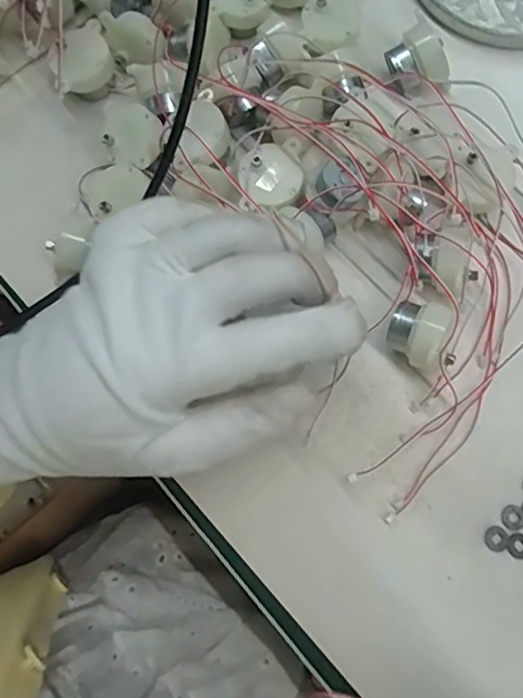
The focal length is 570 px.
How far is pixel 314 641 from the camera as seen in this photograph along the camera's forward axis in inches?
10.15

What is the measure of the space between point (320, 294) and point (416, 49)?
0.15m

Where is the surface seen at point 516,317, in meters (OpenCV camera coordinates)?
(0.124, -0.016, 0.272)

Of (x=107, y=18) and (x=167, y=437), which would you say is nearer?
(x=167, y=437)

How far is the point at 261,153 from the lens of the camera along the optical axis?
0.27m

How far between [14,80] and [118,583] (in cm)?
30.6

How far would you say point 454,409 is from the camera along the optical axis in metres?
0.27

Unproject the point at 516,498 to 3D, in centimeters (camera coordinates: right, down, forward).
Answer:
(11.7, 6.7, 26.6)

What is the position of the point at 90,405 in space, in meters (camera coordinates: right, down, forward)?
(-0.065, 0.020, 0.222)

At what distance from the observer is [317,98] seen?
0.913 feet

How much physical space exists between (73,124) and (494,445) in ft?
0.92

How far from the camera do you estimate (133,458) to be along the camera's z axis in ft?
0.76

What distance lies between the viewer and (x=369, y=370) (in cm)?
27.8

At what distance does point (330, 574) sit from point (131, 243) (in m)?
0.17

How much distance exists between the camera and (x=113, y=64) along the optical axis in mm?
295

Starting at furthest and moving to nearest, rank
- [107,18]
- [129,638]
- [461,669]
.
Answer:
[129,638] → [107,18] → [461,669]

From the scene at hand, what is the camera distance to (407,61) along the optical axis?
0.28 meters

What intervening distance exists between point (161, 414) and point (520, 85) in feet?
0.87

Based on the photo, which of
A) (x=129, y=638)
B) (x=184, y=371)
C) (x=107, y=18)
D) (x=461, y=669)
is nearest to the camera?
(x=184, y=371)

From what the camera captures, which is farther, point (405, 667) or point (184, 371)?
point (405, 667)

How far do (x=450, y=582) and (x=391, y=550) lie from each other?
0.094 feet

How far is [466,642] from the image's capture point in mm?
252

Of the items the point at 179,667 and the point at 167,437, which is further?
the point at 179,667
